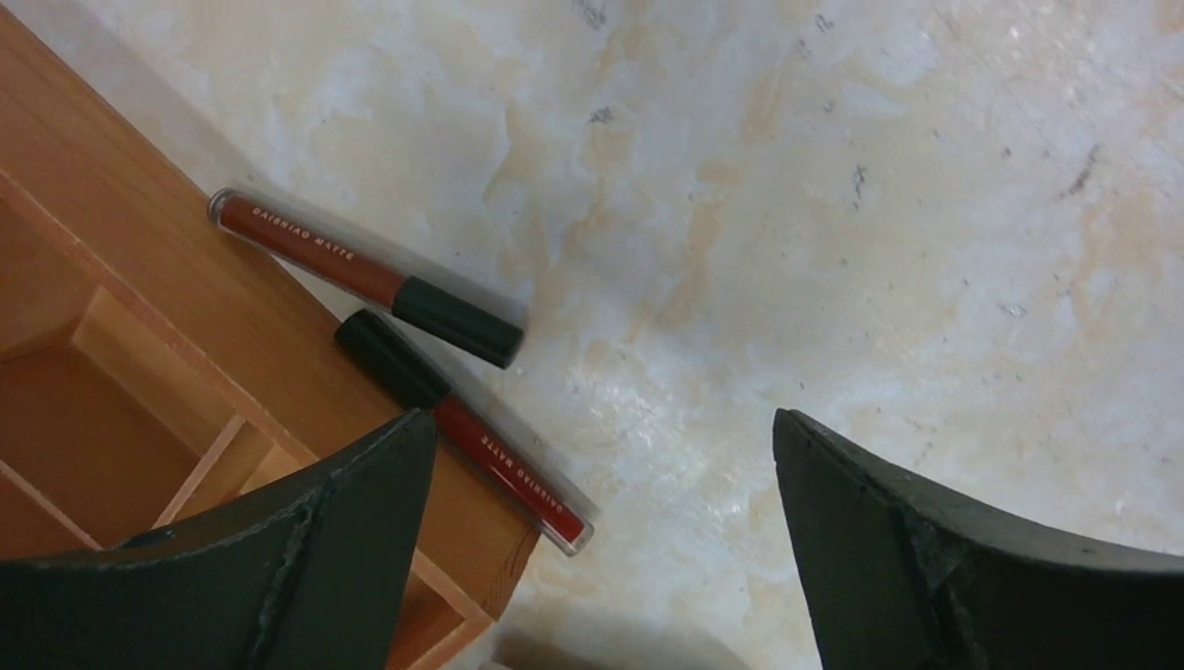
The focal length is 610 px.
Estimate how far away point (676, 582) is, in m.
0.206
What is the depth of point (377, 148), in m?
0.178
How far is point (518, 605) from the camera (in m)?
0.223
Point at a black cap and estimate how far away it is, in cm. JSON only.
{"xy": [380, 352], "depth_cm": 18.9}
